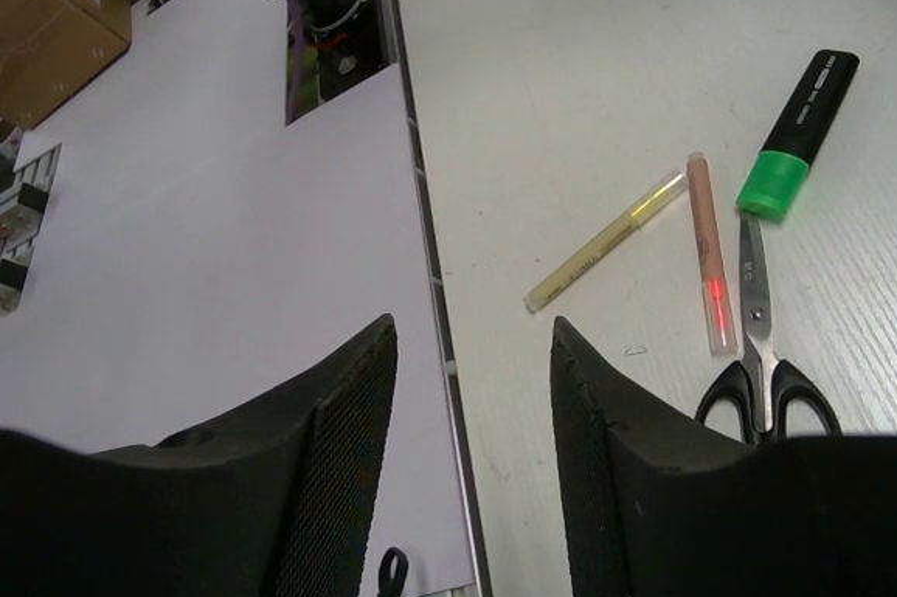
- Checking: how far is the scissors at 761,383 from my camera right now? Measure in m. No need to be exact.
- roughly 0.29 m
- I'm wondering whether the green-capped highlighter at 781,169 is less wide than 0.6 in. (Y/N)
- N
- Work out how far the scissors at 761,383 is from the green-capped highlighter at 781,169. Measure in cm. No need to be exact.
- roughly 11 cm
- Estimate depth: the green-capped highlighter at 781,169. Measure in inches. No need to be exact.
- roughly 13 in
